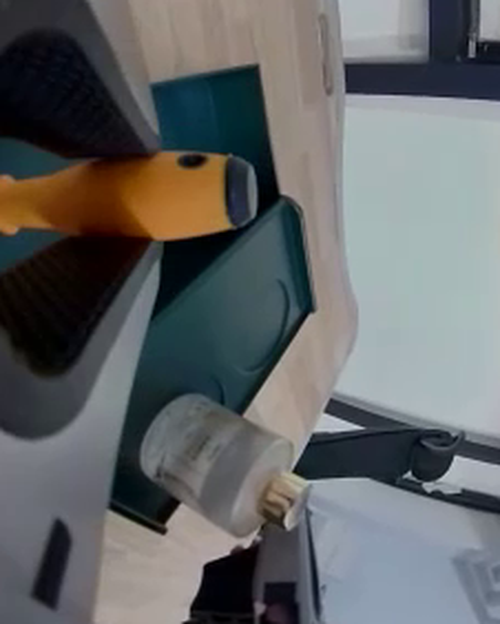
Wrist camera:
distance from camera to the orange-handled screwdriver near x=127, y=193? 104 mm.
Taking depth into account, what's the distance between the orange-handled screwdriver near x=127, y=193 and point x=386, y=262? 1057 mm.
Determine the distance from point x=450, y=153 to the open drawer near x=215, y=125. 704 mm.
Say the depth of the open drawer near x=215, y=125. 243 mm.
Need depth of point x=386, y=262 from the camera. 1037 mm.
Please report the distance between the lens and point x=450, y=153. 658 mm.
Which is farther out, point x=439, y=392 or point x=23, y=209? Point x=439, y=392.
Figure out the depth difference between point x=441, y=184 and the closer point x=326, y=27 410 mm.
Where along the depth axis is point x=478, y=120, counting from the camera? 557 mm.
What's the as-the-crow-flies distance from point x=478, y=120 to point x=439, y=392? 1209 mm.
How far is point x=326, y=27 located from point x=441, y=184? 584 mm.
